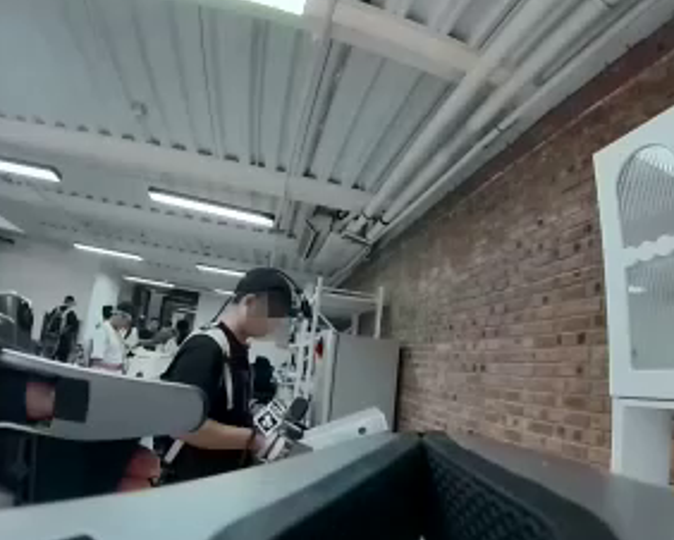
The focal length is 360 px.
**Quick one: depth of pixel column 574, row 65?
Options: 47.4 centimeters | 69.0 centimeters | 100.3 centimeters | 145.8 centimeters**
100.3 centimeters

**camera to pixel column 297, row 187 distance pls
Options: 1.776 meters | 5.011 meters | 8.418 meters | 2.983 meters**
2.983 meters

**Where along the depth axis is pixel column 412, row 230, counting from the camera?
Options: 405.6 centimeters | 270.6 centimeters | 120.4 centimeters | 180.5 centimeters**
270.6 centimeters

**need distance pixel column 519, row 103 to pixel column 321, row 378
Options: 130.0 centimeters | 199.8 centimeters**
199.8 centimeters

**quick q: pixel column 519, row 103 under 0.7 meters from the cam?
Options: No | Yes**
No

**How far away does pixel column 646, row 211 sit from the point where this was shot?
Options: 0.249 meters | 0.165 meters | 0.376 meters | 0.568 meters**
0.568 meters

